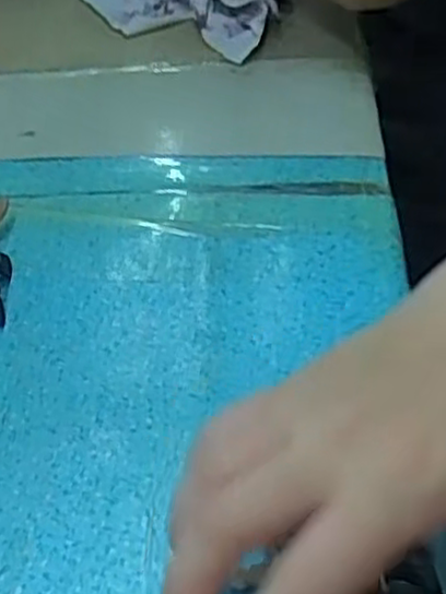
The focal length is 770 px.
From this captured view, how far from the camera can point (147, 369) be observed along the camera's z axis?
323 mm

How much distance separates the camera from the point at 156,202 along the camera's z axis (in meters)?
0.400

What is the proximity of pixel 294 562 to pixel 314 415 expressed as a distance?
0.155 feet

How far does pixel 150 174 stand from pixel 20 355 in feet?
0.451

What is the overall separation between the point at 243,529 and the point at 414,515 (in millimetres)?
45

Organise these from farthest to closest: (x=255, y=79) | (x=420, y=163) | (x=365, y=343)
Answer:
(x=420, y=163), (x=255, y=79), (x=365, y=343)

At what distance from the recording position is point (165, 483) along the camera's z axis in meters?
0.285

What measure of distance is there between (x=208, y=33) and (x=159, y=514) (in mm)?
341

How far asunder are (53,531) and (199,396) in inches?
3.20

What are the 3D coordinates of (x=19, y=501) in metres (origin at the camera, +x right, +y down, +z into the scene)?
(-0.076, 0.076, 0.277)

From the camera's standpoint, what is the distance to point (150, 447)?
0.970ft

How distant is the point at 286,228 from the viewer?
38.6cm

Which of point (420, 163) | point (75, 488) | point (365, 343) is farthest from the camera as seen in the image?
point (420, 163)

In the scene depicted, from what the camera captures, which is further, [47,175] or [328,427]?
[47,175]

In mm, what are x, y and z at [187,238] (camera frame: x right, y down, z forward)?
(-18, -28, 379)

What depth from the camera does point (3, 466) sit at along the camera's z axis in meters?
0.287

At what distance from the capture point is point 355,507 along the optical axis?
0.206m

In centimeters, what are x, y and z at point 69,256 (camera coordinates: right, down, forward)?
(-7.5, -2.0, 37.1)

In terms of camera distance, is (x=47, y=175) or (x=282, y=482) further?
(x=47, y=175)

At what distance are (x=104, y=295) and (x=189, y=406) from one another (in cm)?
7.4

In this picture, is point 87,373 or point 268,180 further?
point 268,180

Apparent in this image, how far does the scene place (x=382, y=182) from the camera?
412 millimetres

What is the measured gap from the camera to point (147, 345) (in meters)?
0.333
